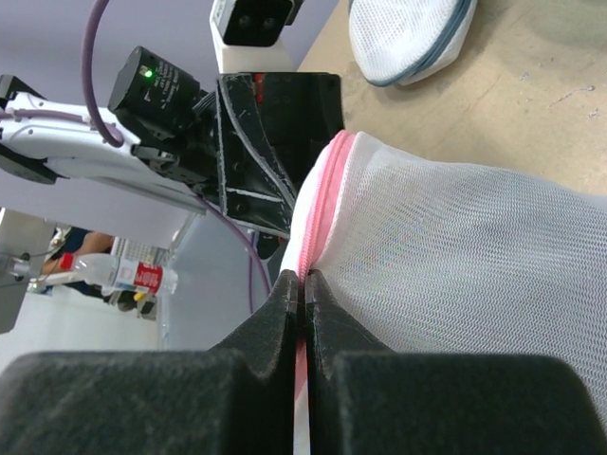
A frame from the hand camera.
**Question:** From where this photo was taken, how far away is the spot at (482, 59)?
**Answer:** ~362 mm

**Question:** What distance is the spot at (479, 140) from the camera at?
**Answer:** ~340 mm

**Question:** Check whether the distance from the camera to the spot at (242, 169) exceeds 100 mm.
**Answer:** yes

